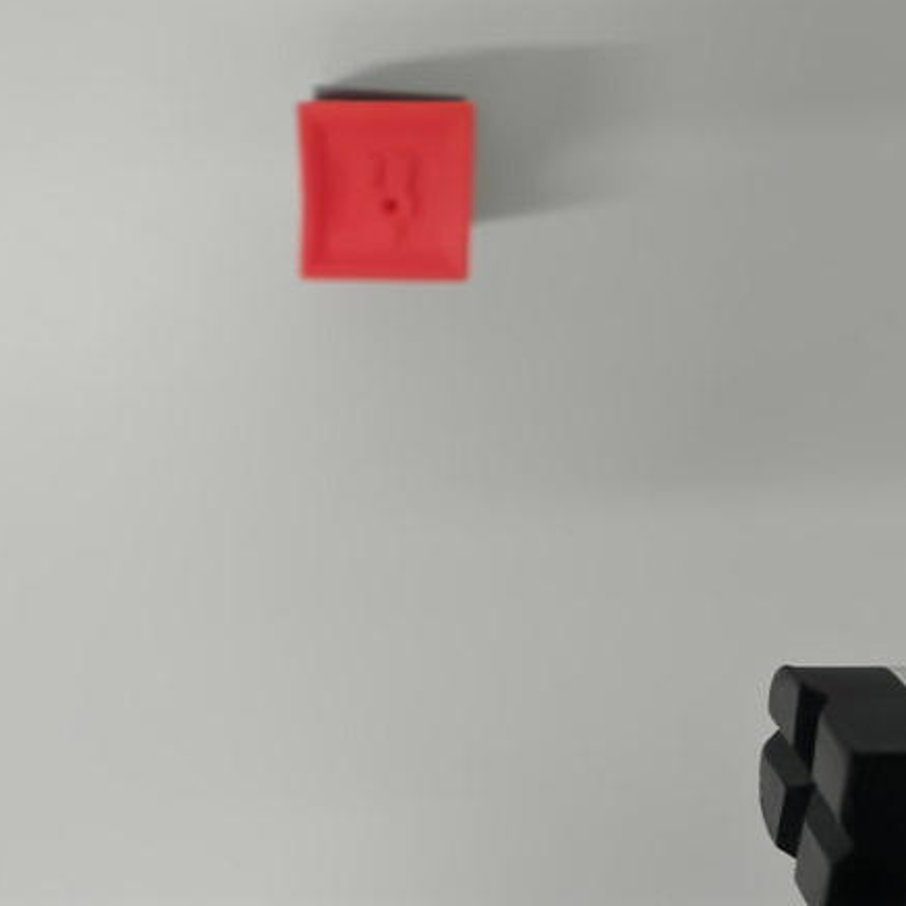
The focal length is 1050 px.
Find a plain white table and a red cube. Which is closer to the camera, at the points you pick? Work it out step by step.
Plain white table: at (67, 430), depth ≈ 46.0 cm
Red cube: at (386, 187), depth ≈ 32.9 cm
Depths: 32.9 < 46.0
Closer: red cube
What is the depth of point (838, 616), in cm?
48.0
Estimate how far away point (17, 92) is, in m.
0.42
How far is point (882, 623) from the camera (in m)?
0.48
